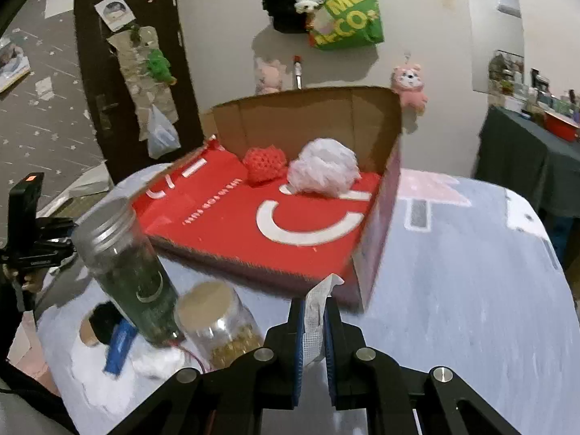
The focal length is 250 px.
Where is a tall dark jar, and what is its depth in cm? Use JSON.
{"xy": [128, 267], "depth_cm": 14.0}
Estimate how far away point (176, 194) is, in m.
0.37
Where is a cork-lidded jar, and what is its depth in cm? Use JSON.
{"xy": [219, 327], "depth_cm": 11.7}
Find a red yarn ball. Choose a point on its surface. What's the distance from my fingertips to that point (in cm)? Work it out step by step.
Where the fingertips would meet: pixel (313, 310), depth: about 12.9 cm
Red yarn ball: pixel (265, 164), depth: about 36.9 cm
Ahead = object depth - fingertip depth = 36.9 - 12.9 = 24.0 cm
Right of the fingertips: about -7.1 cm
Down from the fingertips: about -15.5 cm
Straight-line distance = sqrt(ahead^2 + right^2 + down^2) = sqrt(24.0^2 + (-7.1)^2 + (-15.5)^2) = 29.4 cm
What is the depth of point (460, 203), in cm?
29.4
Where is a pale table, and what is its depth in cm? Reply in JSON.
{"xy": [476, 287], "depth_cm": 19.3}
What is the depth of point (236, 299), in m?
0.13
